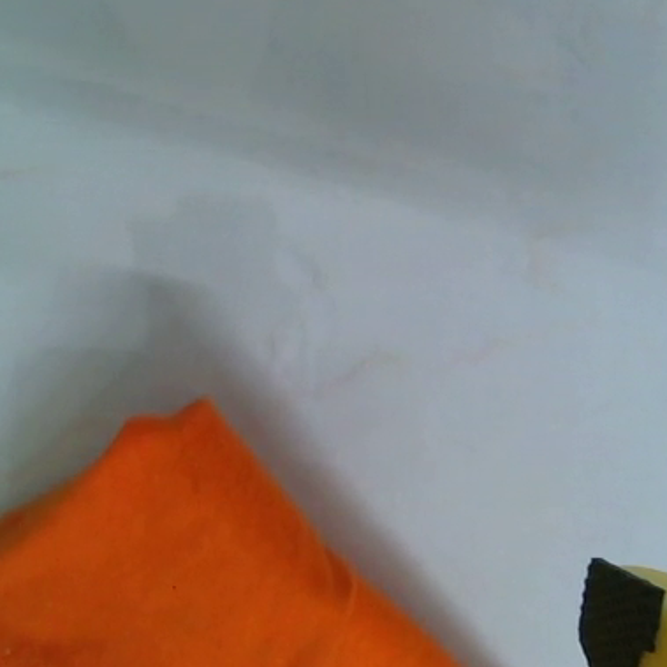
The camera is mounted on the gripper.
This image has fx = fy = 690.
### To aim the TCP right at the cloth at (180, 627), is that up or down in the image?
down

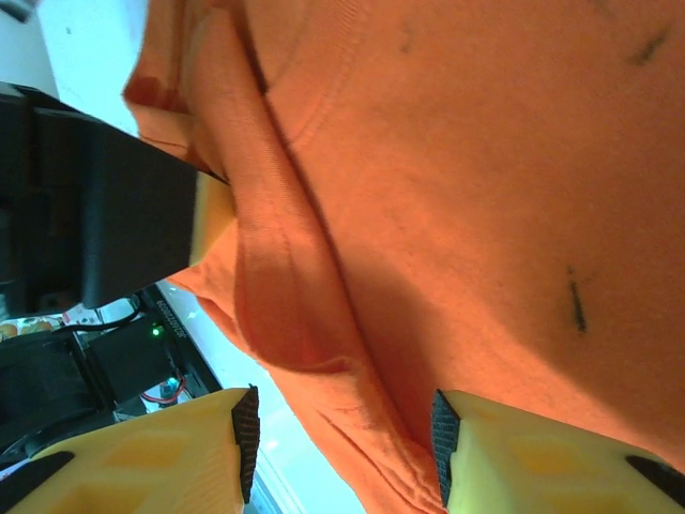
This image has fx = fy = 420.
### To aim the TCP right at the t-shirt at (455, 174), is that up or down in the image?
up

